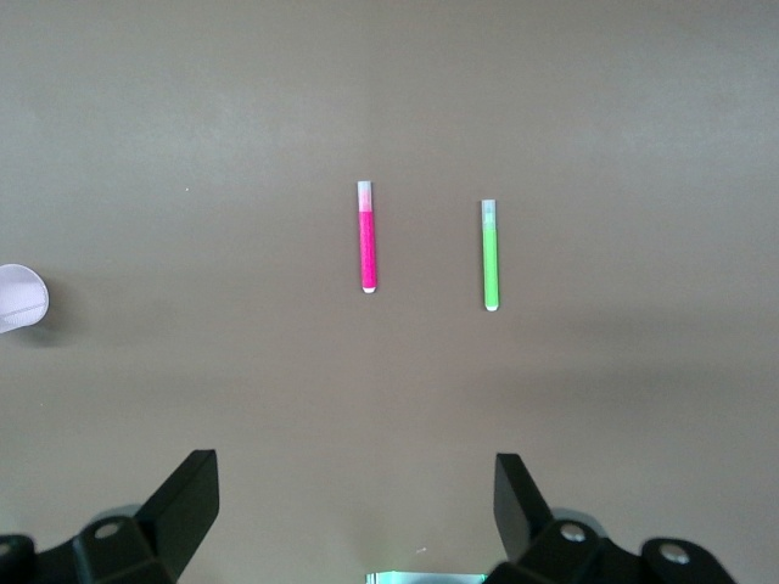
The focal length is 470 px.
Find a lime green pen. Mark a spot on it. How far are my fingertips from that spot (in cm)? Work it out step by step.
Where the fingertips would meet: pixel (361, 465), depth ≈ 16.4 cm
Lime green pen: pixel (488, 206), depth ≈ 55.7 cm
Forward = object depth - fingertip depth = 55.7 - 16.4 = 39.3 cm
Right of the fingertips ≈ 12.4 cm
Down from the fingertips ≈ -16.3 cm
Total distance = √(forward² + right² + down²) = √(39.3² + 12.4² + (-16.3)²) = 44.3 cm
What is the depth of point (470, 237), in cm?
56.7
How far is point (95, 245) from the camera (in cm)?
59.4
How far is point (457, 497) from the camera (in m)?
0.631
